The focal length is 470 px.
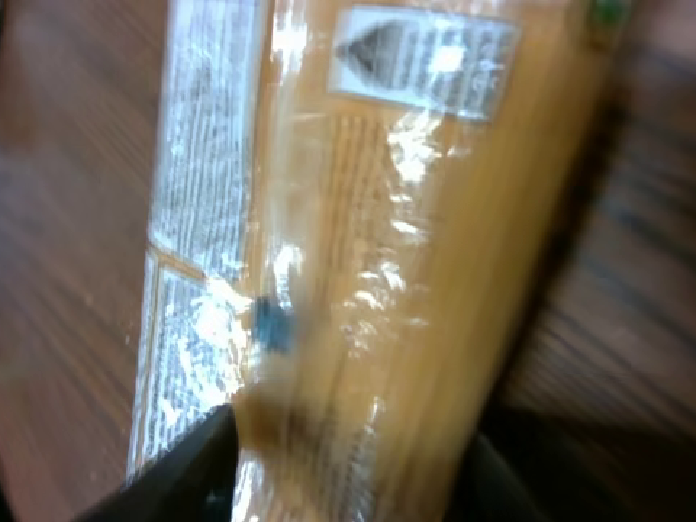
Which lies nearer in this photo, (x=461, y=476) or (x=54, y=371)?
(x=461, y=476)

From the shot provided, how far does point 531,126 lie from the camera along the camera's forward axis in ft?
0.230

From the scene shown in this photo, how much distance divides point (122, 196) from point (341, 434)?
0.423 ft

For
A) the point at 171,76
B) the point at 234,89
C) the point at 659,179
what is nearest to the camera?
the point at 659,179

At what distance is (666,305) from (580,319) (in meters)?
0.013

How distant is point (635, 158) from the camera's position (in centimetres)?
7.3

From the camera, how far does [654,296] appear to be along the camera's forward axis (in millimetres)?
74

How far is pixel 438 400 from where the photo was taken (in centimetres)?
7.9

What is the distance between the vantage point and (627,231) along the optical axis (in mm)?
75

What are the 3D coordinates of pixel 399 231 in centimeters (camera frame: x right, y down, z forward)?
(0.8, -0.5, 7.7)

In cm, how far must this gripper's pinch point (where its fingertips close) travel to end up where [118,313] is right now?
12.4

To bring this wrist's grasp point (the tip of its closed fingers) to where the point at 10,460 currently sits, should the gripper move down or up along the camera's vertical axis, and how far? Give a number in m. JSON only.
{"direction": "down", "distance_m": 0.087}

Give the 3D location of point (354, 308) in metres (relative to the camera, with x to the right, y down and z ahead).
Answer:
(0.001, 0.008, 0.081)

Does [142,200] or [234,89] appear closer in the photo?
[234,89]

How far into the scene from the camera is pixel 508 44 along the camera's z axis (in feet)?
0.223

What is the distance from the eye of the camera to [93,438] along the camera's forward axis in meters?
0.208

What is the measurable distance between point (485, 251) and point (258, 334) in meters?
0.044

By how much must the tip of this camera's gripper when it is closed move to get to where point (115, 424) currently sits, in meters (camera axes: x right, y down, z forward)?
(-0.096, 0.033, 0.098)

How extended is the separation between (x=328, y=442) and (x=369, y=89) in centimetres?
6.2

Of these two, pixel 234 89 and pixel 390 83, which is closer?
pixel 390 83

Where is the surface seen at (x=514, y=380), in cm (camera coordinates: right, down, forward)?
(3.2, 2.3, 9.0)

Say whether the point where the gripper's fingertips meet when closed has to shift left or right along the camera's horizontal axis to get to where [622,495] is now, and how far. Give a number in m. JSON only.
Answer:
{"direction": "right", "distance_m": 0.047}

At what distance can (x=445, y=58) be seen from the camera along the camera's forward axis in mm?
71

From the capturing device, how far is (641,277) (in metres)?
0.075

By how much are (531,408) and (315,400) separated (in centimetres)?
4.0

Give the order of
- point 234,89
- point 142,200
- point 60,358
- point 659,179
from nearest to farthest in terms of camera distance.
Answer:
point 659,179, point 234,89, point 142,200, point 60,358

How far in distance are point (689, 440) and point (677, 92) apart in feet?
0.176
